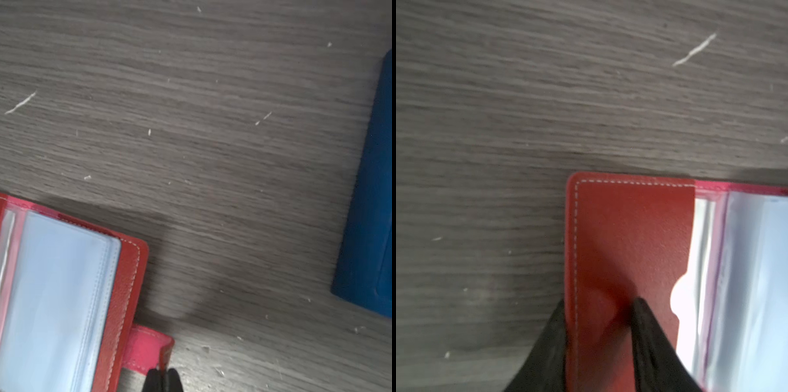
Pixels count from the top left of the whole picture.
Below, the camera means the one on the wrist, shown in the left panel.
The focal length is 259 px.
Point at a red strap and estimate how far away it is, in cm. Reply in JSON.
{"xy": [147, 347], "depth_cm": 12.9}
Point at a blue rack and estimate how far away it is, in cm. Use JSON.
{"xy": [389, 191], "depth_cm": 10.4}
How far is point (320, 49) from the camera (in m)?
0.121
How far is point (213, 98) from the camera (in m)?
0.131
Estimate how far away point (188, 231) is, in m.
0.135
